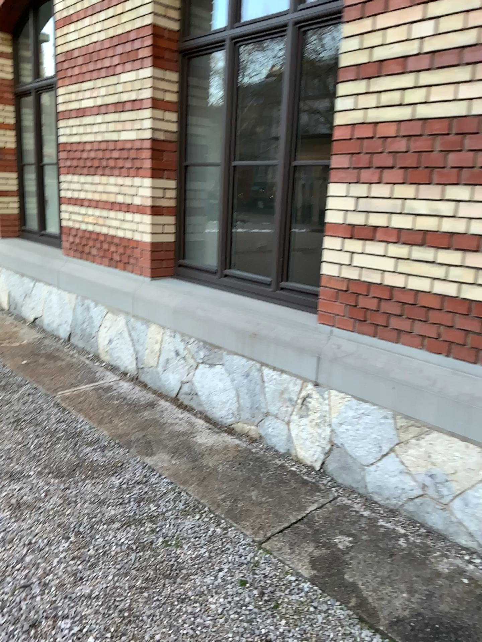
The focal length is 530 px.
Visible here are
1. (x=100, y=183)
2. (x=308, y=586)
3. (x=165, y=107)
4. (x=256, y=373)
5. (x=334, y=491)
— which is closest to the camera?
(x=308, y=586)

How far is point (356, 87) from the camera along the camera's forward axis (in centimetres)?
263

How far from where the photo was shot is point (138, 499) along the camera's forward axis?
2.71m

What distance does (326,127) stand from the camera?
9.86 feet

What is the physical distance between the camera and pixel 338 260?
112 inches

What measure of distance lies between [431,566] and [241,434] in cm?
146

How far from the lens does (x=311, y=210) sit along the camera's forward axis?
3301mm

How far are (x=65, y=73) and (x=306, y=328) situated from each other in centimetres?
359

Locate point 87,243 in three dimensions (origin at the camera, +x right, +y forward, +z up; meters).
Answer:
(-1.41, 4.93, 0.66)

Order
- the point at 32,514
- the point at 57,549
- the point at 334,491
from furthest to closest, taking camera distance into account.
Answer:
1. the point at 334,491
2. the point at 32,514
3. the point at 57,549

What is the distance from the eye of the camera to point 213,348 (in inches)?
141

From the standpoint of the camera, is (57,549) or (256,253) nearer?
(57,549)

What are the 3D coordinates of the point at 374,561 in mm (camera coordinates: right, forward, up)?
(575, 2281, -1064)

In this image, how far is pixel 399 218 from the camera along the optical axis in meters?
2.55

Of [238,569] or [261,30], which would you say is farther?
[261,30]

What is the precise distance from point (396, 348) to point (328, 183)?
0.94 meters

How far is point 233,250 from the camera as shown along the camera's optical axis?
12.6ft

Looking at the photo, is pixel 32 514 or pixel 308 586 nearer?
pixel 308 586

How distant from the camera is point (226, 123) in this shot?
368 cm

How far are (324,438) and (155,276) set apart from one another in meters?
2.05

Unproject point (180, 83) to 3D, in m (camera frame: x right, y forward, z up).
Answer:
(-0.45, 4.08, 1.77)

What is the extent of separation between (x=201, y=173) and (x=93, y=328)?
174cm

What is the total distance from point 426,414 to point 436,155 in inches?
46.3
